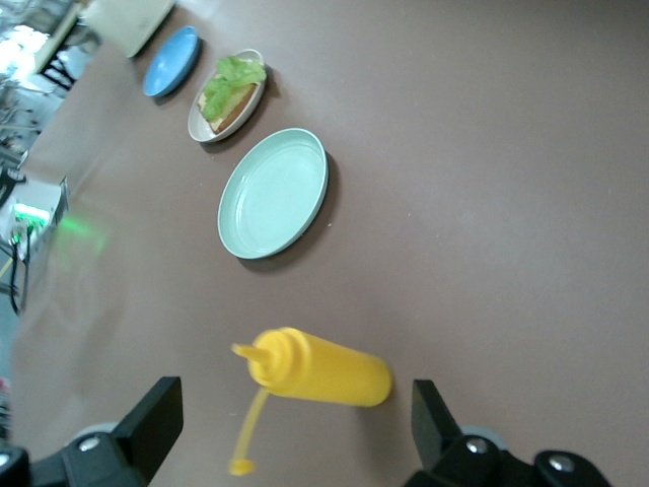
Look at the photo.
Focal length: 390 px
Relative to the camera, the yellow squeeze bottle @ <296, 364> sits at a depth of 26.6cm.
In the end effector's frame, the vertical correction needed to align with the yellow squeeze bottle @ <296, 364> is 3.3cm down.
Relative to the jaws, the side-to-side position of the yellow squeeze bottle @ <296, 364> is 0.9cm to the left.
